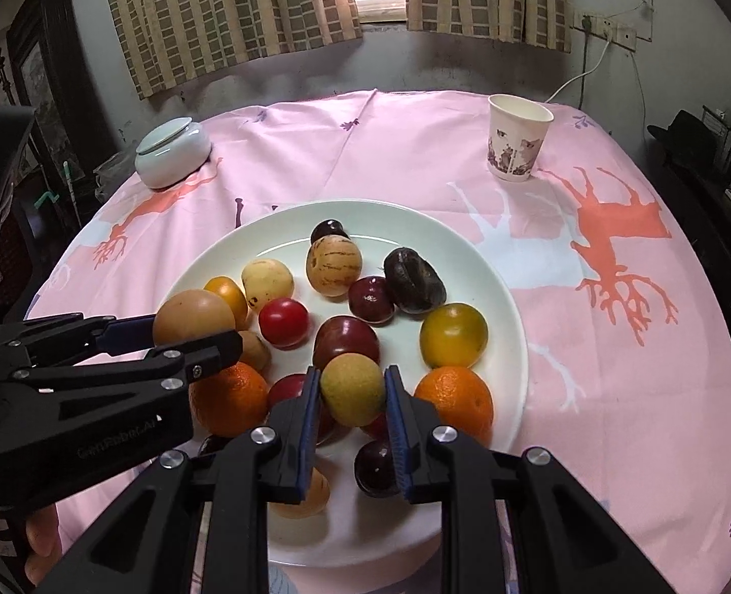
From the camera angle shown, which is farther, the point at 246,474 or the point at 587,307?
the point at 587,307

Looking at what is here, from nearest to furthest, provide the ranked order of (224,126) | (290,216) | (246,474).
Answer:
(246,474)
(290,216)
(224,126)

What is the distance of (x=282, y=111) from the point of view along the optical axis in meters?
0.498

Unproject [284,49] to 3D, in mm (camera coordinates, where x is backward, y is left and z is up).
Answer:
(-667, 225, 714)

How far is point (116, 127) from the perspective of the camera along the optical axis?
3.347 feet

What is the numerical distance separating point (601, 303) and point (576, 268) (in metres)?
0.037

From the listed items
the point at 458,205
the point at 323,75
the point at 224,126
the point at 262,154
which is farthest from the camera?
the point at 323,75

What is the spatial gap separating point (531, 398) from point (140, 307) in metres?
0.343

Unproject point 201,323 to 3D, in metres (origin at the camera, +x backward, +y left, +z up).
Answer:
(-0.137, 0.080, -0.013)

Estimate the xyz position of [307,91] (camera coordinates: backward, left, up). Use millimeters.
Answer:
(-905, 196, 716)

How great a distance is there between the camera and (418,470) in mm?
67

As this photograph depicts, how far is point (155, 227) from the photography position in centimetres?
33.7

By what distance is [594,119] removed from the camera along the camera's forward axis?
70.7 centimetres

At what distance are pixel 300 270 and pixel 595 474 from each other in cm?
25.6

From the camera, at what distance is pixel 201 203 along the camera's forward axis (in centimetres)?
35.0

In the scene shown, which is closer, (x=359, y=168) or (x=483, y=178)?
(x=483, y=178)

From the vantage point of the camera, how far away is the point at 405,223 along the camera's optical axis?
234mm

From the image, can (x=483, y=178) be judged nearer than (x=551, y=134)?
Yes

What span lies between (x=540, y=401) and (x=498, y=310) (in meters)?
0.064

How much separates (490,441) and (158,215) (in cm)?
45.5

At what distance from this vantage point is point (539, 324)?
194 mm

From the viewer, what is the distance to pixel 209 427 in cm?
14.7

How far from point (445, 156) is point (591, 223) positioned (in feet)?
0.607
